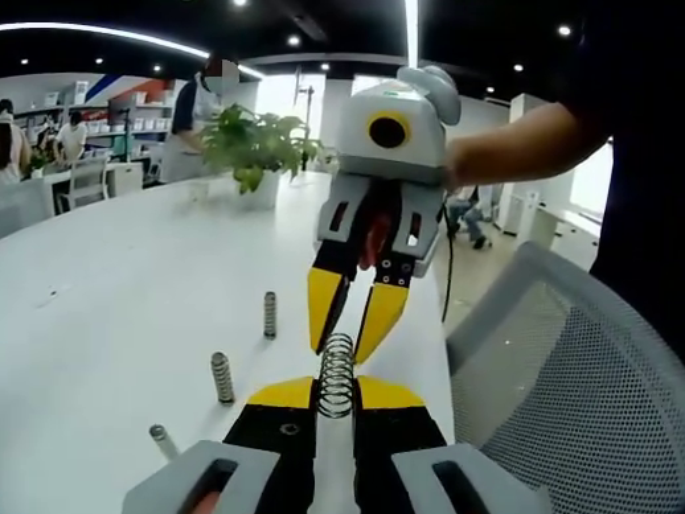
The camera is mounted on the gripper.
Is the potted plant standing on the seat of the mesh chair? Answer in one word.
No

Say the depth of the spot at (142, 278). In inches, please. Answer in JSON.
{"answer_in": 14.9}

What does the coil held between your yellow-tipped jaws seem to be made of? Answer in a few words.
Thin metal wire.

What is the distance between the camera and the spot at (161, 439) in inches? Answer in JSON.
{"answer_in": 4.7}

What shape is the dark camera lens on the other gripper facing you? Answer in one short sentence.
The lens is round.

